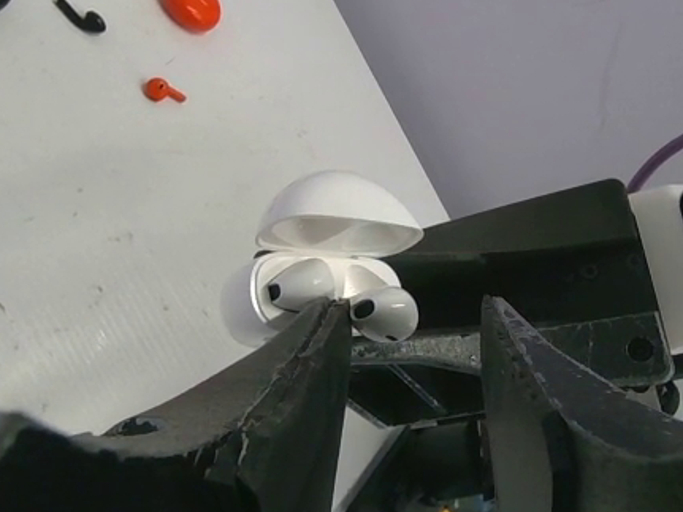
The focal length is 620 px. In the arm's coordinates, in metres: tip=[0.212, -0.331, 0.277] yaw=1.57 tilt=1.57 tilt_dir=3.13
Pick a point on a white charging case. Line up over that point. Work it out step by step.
White charging case: at (335, 216)
Where the gripper would land: (373, 325)
Error right in the picture ≈ -0.023 m
Error up in the picture ≈ 0.017 m
Picture right, in the arm's axes = (cos(yaw), sin(yaw)) = (cos(1.57), sin(1.57)) = (0.001, 1.000)
Picture up, in the arm's axes = (-sin(yaw), cos(yaw)) = (-1.000, 0.001)
Move = error right × picture right + error up × picture up = -0.023 × (0.001, 1.000) + 0.017 × (-1.000, 0.001) = (-0.017, -0.023) m
New position = tip + move = (0.212, -0.331) + (-0.017, -0.023) = (0.195, -0.354) m
Length of the move = √((-0.017)² + (-0.023)²) = 0.029 m
Lined up before the move (within 0.02 m)? 0.029 ≥ 0.02, so no
